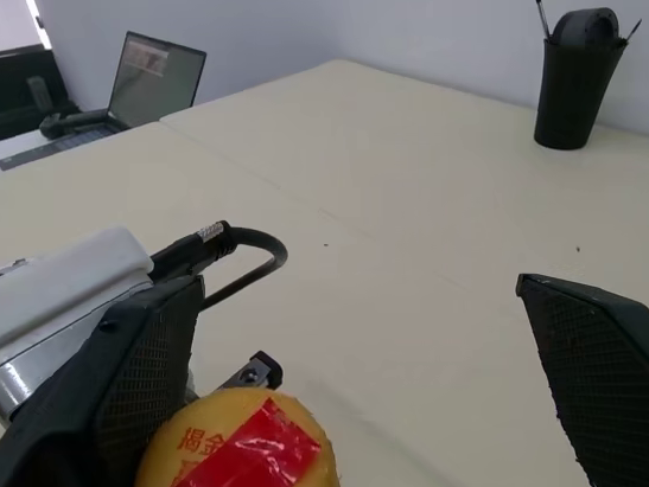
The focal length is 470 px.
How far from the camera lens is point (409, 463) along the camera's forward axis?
0.26 meters

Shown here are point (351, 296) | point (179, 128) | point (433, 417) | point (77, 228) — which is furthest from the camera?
point (179, 128)

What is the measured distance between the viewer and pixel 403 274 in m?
0.39

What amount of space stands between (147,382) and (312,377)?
0.25 meters

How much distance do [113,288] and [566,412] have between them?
0.351ft

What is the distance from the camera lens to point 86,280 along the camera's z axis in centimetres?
11.7

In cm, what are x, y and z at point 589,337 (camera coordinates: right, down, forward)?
(4.4, 1.6, 7.9)

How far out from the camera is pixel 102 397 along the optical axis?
0.196 ft

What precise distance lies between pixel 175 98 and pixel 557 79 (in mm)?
658

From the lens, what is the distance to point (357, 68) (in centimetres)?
82.5

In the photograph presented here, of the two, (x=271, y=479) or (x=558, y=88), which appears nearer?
(x=271, y=479)

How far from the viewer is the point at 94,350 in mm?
67

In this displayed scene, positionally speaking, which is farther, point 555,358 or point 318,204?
point 318,204

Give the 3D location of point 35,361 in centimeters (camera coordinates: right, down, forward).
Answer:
(-6.7, 2.8, 10.6)

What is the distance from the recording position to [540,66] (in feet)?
2.00

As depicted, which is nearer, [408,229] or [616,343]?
[616,343]

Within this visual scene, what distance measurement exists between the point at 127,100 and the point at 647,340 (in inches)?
42.06

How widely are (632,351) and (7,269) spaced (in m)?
0.13

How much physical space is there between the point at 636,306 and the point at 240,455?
0.221 ft

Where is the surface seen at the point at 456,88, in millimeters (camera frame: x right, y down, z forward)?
(204, -241, 728)

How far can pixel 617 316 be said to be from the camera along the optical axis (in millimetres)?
74

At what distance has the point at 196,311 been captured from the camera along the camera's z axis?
98 millimetres

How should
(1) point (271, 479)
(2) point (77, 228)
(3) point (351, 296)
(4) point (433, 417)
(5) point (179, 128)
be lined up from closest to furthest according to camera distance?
(1) point (271, 479)
(4) point (433, 417)
(3) point (351, 296)
(2) point (77, 228)
(5) point (179, 128)
